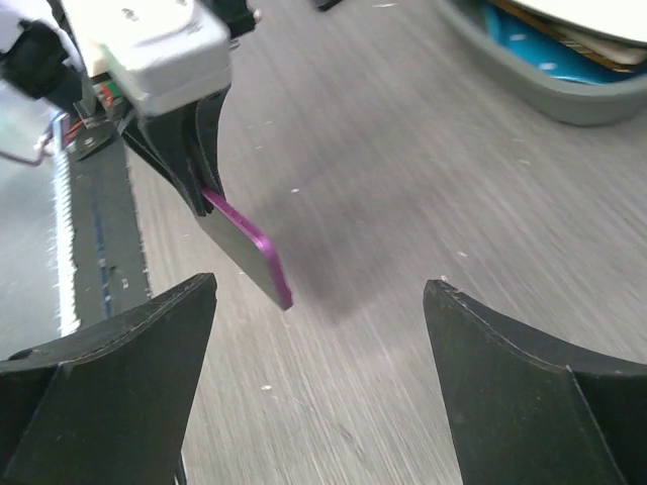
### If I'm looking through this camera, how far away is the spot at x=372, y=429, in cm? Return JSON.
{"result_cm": 28.9}

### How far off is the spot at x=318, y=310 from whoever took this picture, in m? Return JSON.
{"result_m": 0.339}

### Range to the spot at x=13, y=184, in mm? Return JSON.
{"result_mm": 612}

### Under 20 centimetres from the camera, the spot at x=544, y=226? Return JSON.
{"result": false}

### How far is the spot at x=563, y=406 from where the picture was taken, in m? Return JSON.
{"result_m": 0.064}

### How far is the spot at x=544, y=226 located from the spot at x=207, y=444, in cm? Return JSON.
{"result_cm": 32.3}

